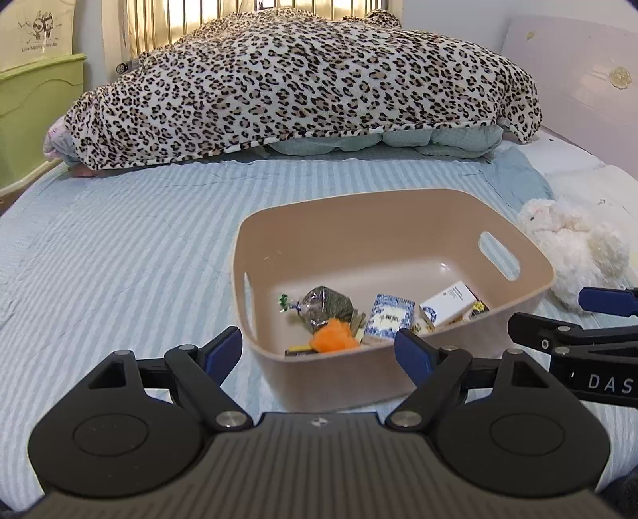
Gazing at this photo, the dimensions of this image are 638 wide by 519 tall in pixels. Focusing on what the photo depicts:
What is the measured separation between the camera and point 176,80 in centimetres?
60.6

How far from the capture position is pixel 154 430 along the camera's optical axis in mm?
50

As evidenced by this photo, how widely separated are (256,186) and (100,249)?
33.6 centimetres

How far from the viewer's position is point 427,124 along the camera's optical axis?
0.66 m

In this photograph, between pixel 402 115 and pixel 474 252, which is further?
pixel 402 115

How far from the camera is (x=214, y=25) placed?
108.7 cm

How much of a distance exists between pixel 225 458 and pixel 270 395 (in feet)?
0.76

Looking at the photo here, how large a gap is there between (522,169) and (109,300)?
92.1 cm

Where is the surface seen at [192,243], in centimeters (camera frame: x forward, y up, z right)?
(43.8, 2.6, -20.1)

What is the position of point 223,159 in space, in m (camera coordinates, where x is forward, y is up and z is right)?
(0.708, 0.260, -0.251)

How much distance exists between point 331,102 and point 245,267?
51.0cm

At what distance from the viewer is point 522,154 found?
2.160 feet

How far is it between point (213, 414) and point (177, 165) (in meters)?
0.76

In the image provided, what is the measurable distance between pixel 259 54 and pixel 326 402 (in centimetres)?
71.0

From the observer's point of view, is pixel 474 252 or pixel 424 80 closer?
pixel 474 252

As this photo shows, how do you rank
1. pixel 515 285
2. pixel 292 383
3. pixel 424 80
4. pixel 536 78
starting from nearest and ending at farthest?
pixel 292 383, pixel 515 285, pixel 424 80, pixel 536 78

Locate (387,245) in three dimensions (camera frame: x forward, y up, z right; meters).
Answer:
(0.379, 0.019, 0.086)

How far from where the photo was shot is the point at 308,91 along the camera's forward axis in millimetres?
603

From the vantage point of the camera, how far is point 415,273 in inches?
15.48

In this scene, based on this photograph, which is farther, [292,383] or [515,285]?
[515,285]

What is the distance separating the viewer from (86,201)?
0.56 m

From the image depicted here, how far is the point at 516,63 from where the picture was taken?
921mm

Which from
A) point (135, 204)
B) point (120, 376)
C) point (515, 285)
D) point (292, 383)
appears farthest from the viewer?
point (135, 204)
